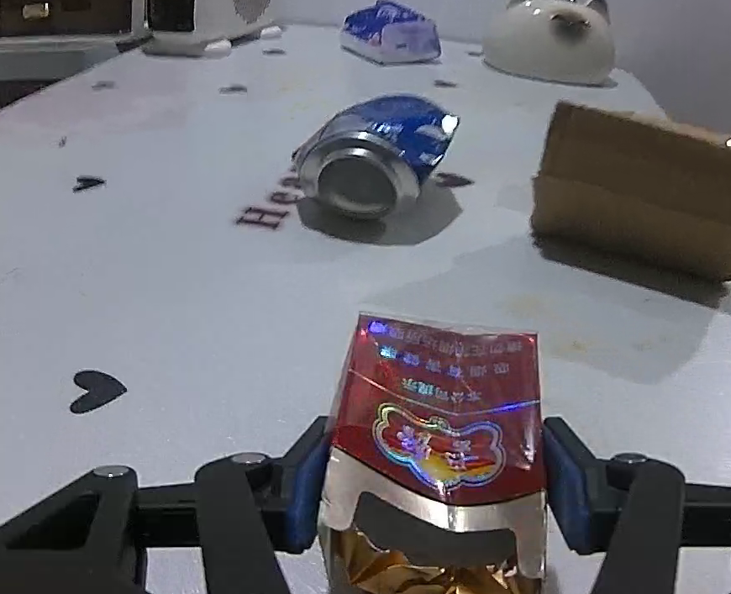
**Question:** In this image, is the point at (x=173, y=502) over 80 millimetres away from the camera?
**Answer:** yes

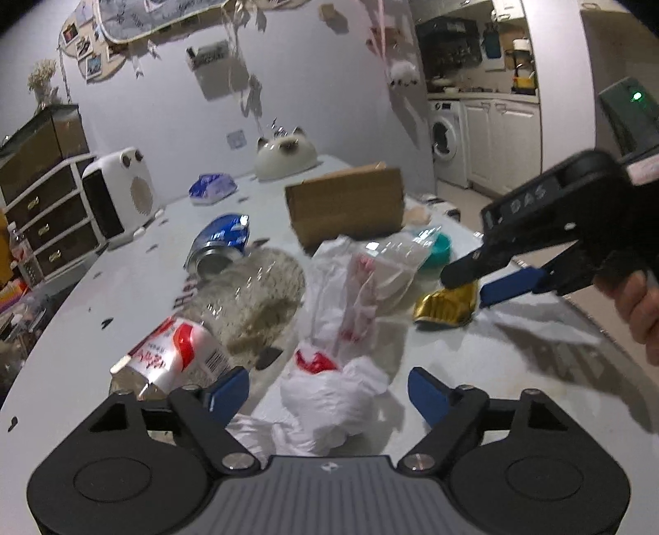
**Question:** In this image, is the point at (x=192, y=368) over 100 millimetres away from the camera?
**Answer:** yes

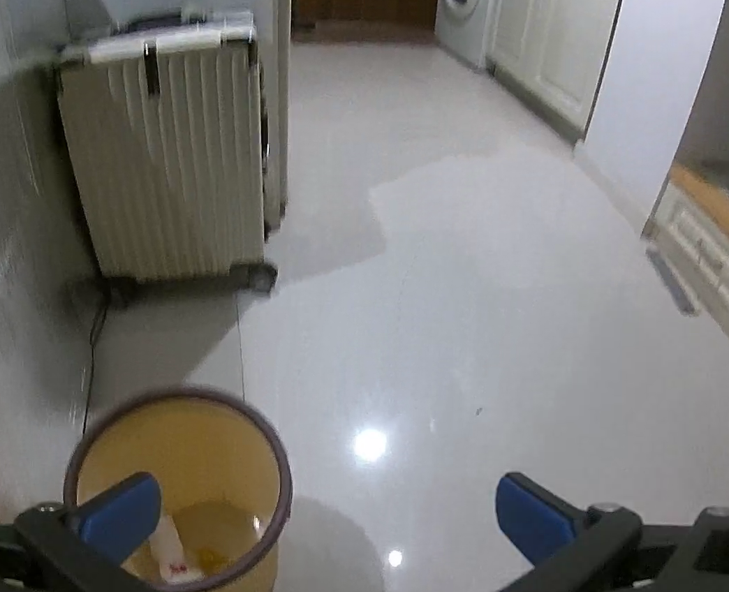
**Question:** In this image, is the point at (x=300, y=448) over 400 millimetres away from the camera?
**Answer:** yes

